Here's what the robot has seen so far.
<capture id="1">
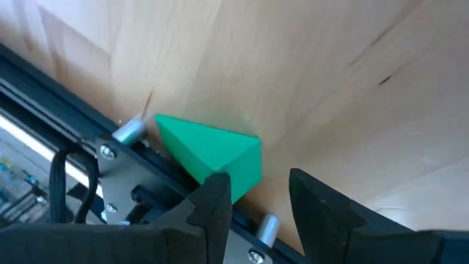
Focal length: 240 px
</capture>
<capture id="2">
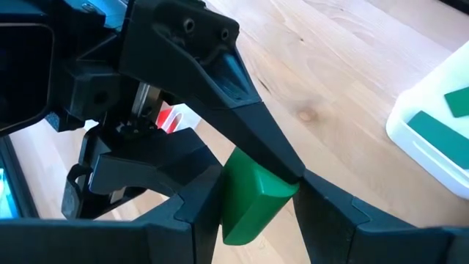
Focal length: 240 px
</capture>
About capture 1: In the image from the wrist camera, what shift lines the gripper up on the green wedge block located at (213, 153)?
21 millimeters left, then 10 millimeters up
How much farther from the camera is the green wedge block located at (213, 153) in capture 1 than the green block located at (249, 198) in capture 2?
20 millimeters
